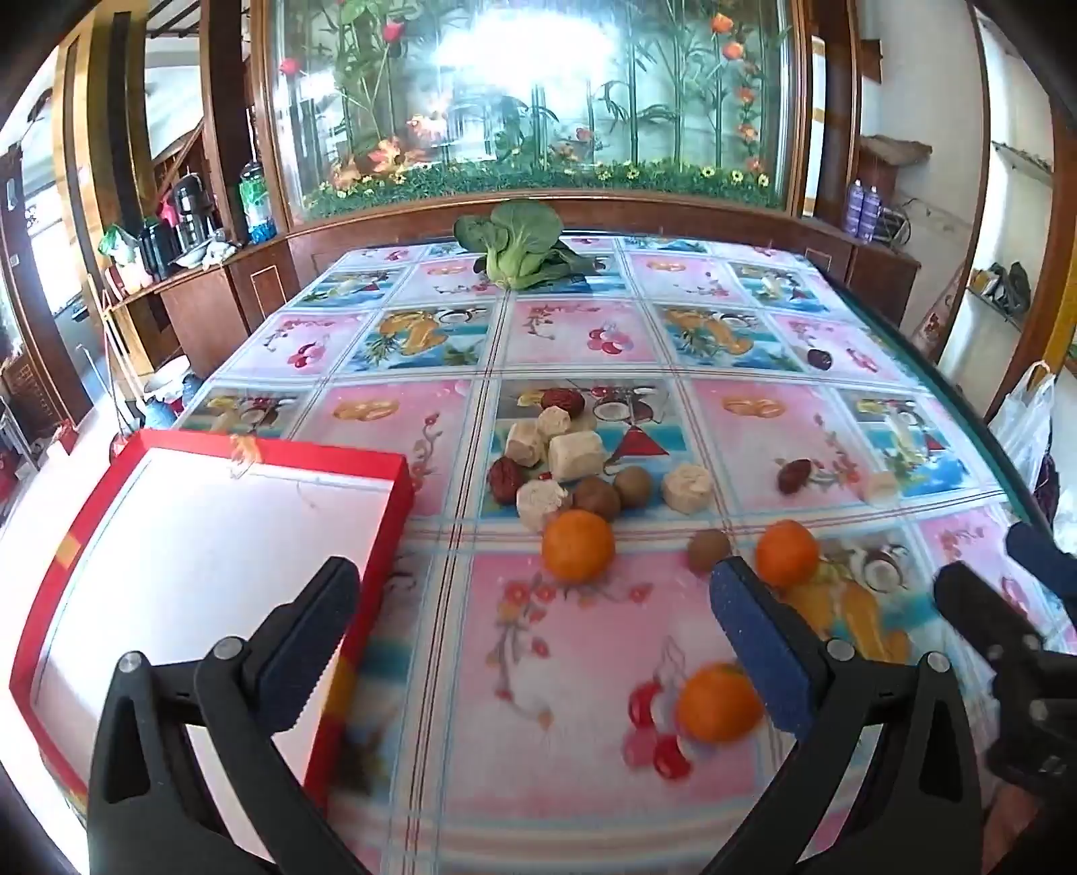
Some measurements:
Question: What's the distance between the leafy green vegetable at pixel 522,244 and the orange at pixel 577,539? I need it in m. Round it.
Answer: 0.33

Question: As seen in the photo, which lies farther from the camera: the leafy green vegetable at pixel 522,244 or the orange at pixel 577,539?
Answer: leafy green vegetable

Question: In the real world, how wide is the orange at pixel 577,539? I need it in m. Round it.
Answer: 0.03

